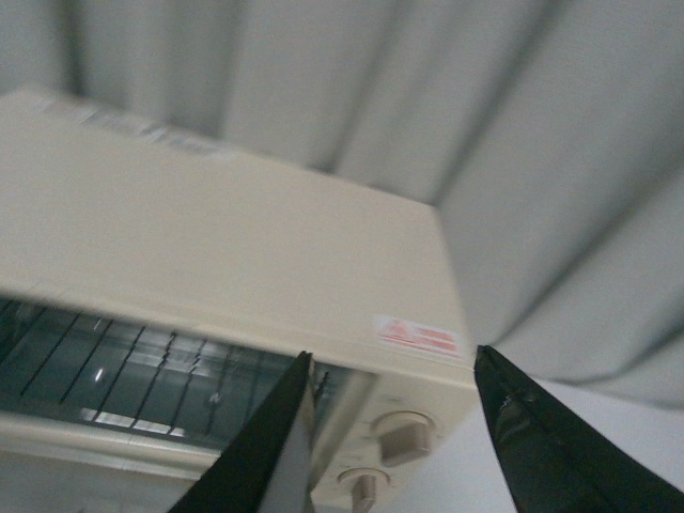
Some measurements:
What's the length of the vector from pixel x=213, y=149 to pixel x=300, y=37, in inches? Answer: 4.6 in
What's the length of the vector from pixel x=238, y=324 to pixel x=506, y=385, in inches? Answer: 6.5 in
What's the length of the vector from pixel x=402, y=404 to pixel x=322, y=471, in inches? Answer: 4.0 in
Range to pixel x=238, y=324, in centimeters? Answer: 22.2 cm
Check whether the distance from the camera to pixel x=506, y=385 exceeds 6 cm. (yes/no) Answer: Yes
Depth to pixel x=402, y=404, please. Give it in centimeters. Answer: 24.8 cm
